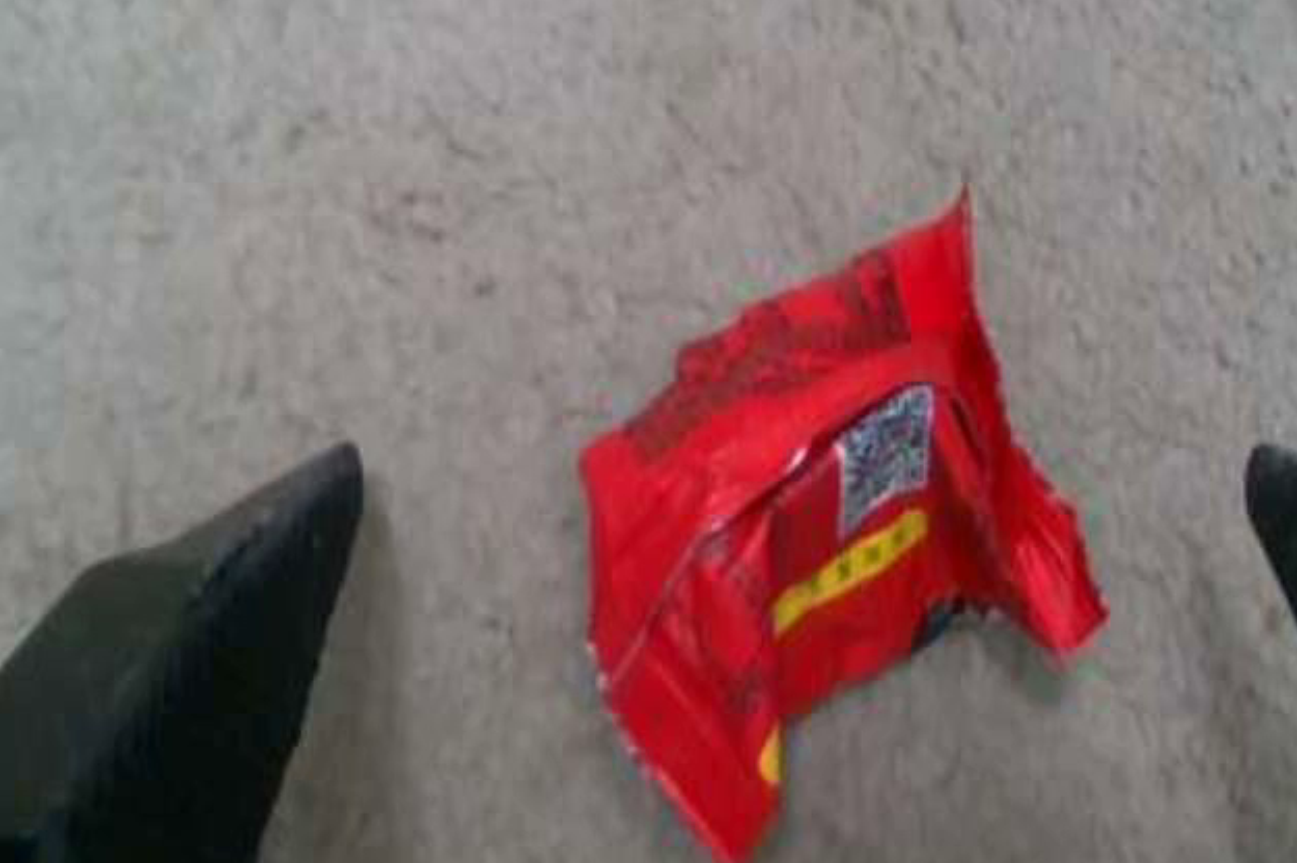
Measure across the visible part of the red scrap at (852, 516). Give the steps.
Real size ≈ 5.5 cm
Edges: (600, 683), (1007, 414)
Apparent size = √((1007 - 600)² + (683 - 414)²) = 488 px
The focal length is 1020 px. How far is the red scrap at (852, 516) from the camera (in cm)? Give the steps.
Depth = focal length · real size / apparent size = 1020 · 5.5 / 488 = 11.5 cm
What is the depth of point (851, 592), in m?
0.123
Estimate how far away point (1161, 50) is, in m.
0.175
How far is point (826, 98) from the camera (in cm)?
15.7
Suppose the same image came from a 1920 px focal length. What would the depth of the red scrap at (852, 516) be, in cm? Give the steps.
Depth = focal length · real size / apparent size = 1920 · 5.5 / 488 = 21.6 cm
